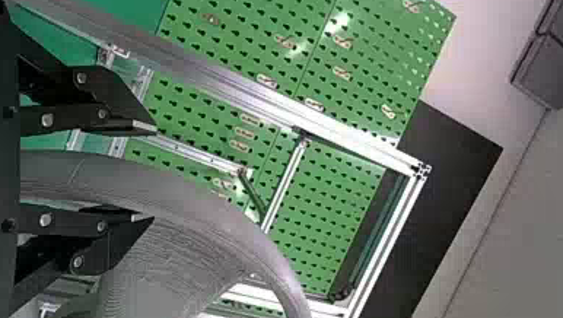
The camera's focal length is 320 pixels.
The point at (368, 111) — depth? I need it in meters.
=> Its depth is about 1.268 m.
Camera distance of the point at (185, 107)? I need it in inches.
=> Roughly 42.1 in.
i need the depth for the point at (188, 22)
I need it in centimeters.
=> 103.2 cm from the camera.
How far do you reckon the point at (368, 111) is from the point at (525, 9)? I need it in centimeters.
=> approx 104.1 cm
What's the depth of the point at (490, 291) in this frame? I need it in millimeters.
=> The depth is 1622 mm.
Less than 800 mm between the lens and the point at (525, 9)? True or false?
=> false
